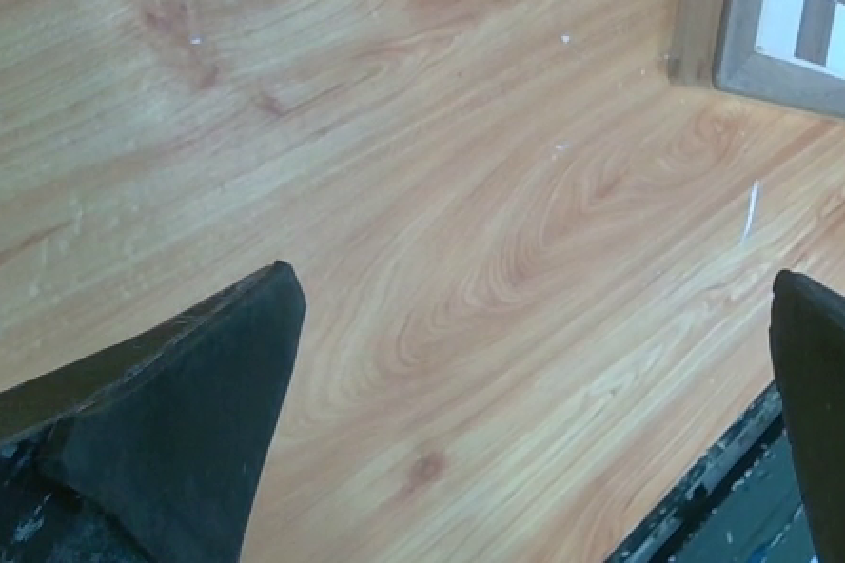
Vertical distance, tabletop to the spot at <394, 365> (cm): 0.0
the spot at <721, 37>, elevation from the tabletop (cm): 2.3
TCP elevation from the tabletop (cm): 11.0
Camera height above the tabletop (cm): 21.2
